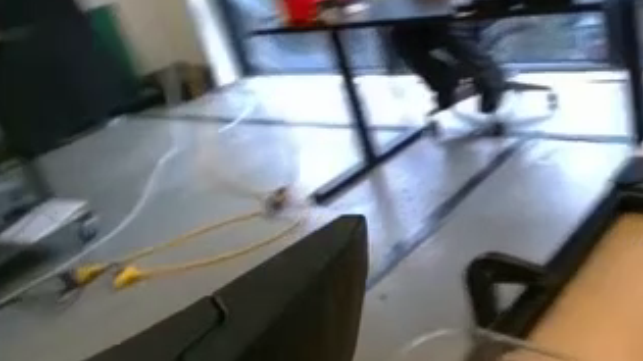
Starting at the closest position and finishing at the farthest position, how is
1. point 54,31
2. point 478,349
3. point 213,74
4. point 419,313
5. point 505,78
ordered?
point 478,349
point 419,313
point 505,78
point 54,31
point 213,74

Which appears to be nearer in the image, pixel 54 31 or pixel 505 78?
pixel 505 78

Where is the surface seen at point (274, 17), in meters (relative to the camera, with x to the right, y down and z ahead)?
(-0.183, -0.671, 2.754)

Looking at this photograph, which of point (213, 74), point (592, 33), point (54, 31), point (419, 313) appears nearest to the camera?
point (419, 313)

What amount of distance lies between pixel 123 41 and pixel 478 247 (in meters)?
3.631

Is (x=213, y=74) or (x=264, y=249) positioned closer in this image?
(x=264, y=249)

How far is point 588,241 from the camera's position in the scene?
1.825 ft

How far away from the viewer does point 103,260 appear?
10.045ft

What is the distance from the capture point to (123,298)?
2674 millimetres

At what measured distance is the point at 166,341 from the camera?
0.070 meters

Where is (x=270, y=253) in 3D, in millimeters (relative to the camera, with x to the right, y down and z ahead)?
(-181, 280, 2672)

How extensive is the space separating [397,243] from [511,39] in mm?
1577

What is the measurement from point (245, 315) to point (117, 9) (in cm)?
524.7

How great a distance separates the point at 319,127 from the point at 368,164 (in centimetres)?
75.1

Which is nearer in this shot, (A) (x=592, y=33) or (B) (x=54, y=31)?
(A) (x=592, y=33)

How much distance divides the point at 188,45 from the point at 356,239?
5.237m

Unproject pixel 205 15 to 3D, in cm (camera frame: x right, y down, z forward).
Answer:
(-83.3, -122.5, 505.0)

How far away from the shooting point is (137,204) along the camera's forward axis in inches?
139.86

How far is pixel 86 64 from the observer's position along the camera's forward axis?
16.207 ft

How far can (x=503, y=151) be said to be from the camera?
113.89 inches

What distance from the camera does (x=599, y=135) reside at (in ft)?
8.988

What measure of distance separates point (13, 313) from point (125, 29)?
271.4 cm

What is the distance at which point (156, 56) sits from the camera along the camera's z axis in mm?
5126
